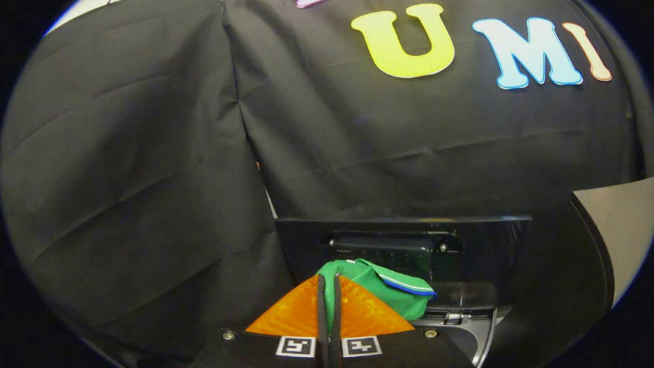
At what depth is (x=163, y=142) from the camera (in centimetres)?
56.1

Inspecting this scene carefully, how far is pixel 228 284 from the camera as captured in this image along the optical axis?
0.684 m

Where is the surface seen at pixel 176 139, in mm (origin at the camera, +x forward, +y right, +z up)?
(593, -473, 157)

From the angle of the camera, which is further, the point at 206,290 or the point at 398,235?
the point at 206,290

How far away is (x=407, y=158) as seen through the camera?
2.332 feet

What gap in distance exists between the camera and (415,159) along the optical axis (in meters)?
0.704

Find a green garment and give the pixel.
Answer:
(394, 290)

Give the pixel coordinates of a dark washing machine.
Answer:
(481, 270)

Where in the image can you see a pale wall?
[627, 214]

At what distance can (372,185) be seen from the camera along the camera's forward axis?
77.3 cm

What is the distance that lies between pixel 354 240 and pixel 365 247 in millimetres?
22

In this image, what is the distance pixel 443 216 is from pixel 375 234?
1.856 feet

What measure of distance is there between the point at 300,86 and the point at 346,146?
0.286m

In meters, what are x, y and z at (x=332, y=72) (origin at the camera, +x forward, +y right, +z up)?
(0.678, 0.015, 0.424)

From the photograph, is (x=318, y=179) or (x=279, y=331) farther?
(x=318, y=179)

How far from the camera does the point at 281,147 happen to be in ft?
2.502

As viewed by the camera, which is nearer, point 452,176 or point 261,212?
point 452,176

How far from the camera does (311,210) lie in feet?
2.684

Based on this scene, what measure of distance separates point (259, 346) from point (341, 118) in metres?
0.741

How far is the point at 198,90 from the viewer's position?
62.7cm
